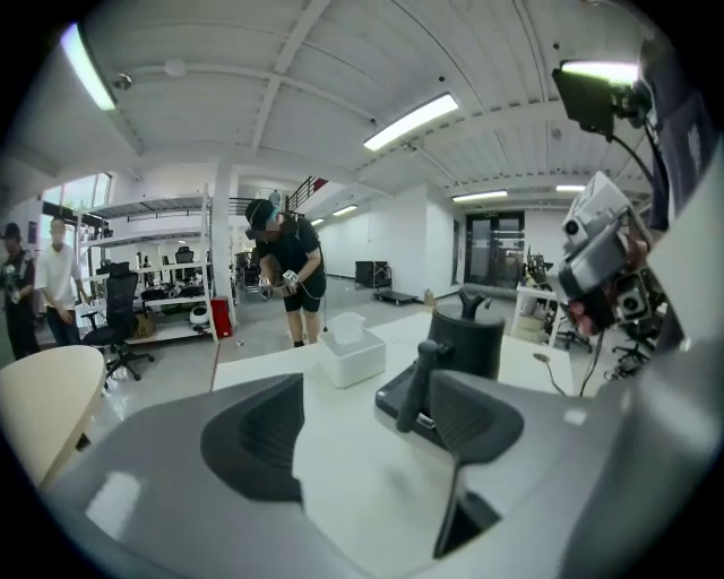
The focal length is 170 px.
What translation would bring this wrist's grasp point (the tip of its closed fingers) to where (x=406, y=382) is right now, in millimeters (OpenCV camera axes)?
(67, 126, 188)

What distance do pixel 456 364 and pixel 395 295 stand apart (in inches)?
146.41

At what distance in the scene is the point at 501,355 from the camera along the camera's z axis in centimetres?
38.9

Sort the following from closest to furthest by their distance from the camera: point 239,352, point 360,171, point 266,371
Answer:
point 266,371
point 239,352
point 360,171

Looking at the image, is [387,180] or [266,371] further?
[387,180]

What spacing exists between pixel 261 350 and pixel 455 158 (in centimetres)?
403.6

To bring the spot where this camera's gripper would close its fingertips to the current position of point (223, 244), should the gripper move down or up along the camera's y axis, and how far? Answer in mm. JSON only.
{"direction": "up", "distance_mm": 693}

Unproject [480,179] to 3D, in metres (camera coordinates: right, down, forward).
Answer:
(2.376, -2.314, 2.848)

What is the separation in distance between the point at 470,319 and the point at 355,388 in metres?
0.251

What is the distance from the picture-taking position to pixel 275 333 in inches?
83.99

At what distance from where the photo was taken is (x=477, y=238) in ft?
14.986

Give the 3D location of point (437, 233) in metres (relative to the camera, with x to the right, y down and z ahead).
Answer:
(1.624, -1.289, 3.706)

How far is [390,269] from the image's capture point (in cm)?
429.7

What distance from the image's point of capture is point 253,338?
192.7cm

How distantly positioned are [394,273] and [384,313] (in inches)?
58.25

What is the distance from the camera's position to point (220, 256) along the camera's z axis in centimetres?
199.3

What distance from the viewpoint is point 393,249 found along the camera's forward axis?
414.1cm

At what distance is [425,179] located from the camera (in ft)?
10.439

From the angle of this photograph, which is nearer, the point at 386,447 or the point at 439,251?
the point at 386,447

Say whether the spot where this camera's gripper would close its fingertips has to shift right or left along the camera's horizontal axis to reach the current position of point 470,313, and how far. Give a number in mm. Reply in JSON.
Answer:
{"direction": "right", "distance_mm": 129}

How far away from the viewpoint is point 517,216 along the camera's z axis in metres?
3.615

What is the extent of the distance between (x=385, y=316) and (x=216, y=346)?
8.338 feet

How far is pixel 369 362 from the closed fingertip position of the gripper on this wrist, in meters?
0.247

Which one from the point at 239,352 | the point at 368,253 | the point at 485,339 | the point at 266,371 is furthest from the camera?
the point at 368,253

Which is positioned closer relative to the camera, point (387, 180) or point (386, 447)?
point (386, 447)

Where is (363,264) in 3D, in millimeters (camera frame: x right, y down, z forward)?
(-88, -644, 4374)

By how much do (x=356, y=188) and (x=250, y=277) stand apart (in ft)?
11.509
